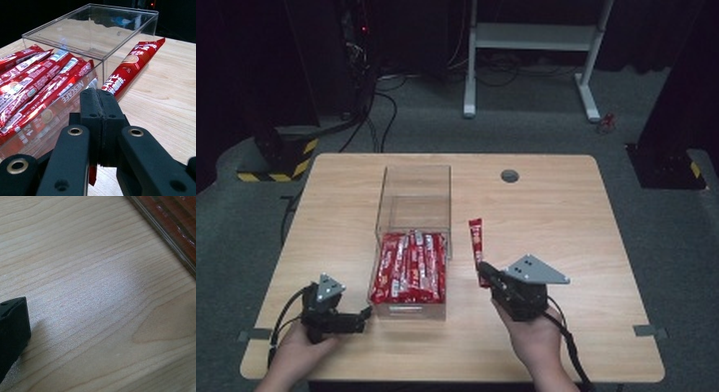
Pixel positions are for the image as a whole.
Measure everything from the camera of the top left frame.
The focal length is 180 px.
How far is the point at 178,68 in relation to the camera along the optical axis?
1.270 feet

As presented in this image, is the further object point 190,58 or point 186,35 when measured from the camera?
point 186,35

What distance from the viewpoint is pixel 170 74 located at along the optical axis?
371 mm

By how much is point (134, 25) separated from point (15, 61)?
0.239m

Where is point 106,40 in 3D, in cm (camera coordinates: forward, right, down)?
(41.4, 1.9, -13.3)

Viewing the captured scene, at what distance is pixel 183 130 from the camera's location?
26.9 centimetres

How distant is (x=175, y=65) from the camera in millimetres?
398

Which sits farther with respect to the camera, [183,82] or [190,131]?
[183,82]

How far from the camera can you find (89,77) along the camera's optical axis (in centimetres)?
22.0

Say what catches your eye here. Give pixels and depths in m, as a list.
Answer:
- box (91, 28): 0.414 m

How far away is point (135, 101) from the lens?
0.314 metres

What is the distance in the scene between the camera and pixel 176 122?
279 mm

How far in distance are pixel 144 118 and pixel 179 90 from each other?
0.101 m

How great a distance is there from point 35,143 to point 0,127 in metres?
0.038

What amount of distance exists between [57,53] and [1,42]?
0.905m

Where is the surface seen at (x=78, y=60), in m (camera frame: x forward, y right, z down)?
(0.233, -0.026, -0.050)

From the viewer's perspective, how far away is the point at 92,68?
0.230 m

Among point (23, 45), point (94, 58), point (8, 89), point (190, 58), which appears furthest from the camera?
point (23, 45)
